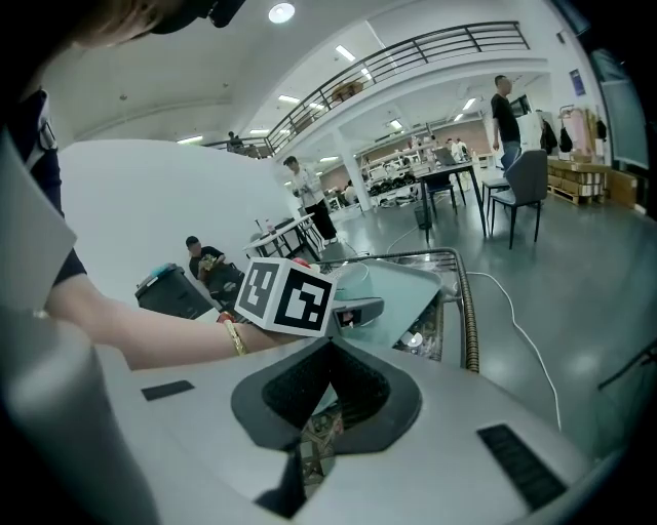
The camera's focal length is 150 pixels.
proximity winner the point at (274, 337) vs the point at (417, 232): point at (274, 337)
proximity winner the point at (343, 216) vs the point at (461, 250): point at (461, 250)
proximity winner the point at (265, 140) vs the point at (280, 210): point at (280, 210)
